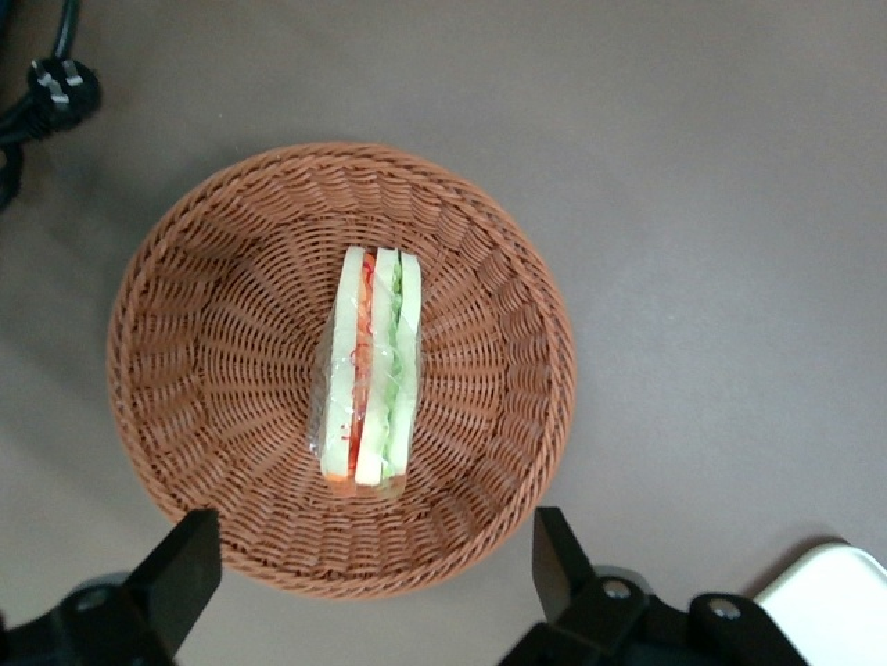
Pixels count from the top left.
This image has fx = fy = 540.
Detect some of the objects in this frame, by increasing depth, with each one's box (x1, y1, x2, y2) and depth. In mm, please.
- wrapped sandwich: [312, 247, 421, 498], 290 mm
- brown wicker basket: [108, 143, 575, 598], 368 mm
- white plastic object: [755, 544, 887, 666], 415 mm

